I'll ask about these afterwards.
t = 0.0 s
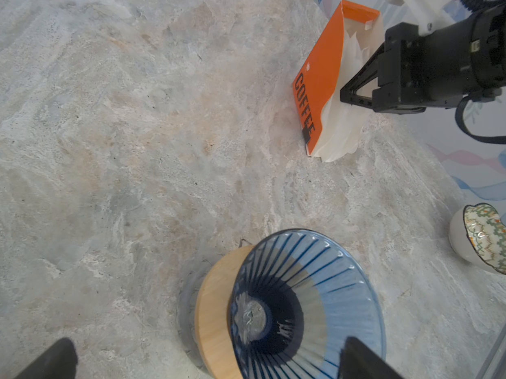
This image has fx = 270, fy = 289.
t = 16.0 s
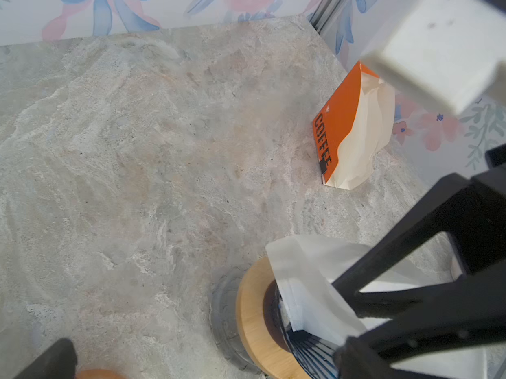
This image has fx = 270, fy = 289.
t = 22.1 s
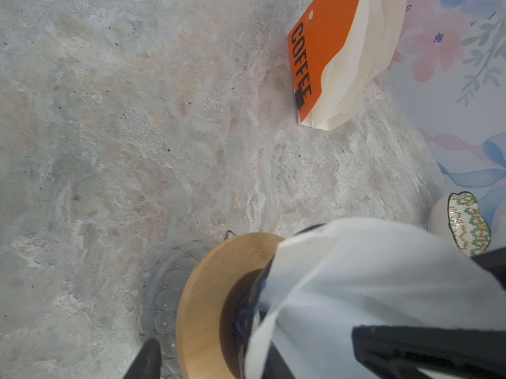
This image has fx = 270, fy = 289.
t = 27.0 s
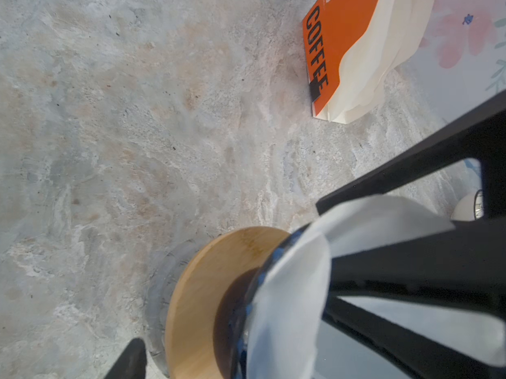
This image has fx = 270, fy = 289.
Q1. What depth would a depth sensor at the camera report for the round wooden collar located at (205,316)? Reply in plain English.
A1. Measured from the camera, the round wooden collar located at (205,316) is 12.6 cm away.

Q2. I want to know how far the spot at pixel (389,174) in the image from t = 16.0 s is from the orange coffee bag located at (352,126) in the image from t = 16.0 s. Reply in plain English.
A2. As the crow flies, the spot at pixel (389,174) in the image from t = 16.0 s to the orange coffee bag located at (352,126) in the image from t = 16.0 s is 19.0 cm.

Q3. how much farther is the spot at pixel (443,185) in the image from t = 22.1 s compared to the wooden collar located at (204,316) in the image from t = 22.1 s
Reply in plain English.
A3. Measured from the camera, the spot at pixel (443,185) in the image from t = 22.1 s sits behind the wooden collar located at (204,316) in the image from t = 22.1 s by 38.1 cm.

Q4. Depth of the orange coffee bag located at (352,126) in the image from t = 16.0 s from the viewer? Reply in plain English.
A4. The camera depth at the orange coffee bag located at (352,126) in the image from t = 16.0 s is 42.6 cm.

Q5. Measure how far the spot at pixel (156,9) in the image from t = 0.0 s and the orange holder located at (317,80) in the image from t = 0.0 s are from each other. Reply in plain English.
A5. As the crow flies, the spot at pixel (156,9) in the image from t = 0.0 s to the orange holder located at (317,80) in the image from t = 0.0 s is 26.2 cm.

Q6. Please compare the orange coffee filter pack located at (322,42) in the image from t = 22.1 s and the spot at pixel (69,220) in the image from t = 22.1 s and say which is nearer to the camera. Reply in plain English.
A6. Of the two, the orange coffee filter pack located at (322,42) in the image from t = 22.1 s and the spot at pixel (69,220) in the image from t = 22.1 s, the one nearest the camera is the spot at pixel (69,220) in the image from t = 22.1 s.

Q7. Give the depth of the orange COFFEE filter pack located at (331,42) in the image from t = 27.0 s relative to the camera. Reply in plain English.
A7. From where the picture was taken, the orange COFFEE filter pack located at (331,42) in the image from t = 27.0 s is about 31.9 cm away.

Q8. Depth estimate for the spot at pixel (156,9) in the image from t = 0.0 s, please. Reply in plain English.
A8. The spot at pixel (156,9) in the image from t = 0.0 s appears at a camera distance of 40.5 cm.

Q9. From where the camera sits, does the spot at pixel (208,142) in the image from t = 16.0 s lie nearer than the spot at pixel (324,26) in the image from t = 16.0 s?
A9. yes

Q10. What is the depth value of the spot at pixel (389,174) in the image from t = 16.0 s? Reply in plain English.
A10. The depth of the spot at pixel (389,174) in the image from t = 16.0 s is 56.8 cm.

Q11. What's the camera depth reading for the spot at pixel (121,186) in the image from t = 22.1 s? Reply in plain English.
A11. The picture puts the spot at pixel (121,186) in the image from t = 22.1 s at a depth of 23.1 cm.

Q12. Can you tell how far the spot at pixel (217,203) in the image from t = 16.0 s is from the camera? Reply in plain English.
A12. The z-distance from the camera to the spot at pixel (217,203) in the image from t = 16.0 s is 38.1 cm.

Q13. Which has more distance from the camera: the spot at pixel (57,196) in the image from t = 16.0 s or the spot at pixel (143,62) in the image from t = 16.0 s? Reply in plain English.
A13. From the camera's viewpoint, the farther of the spot at pixel (143,62) in the image from t = 16.0 s and the spot at pixel (57,196) in the image from t = 16.0 s is the spot at pixel (143,62) in the image from t = 16.0 s.

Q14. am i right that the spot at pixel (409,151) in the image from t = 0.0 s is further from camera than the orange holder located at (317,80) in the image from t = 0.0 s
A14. yes

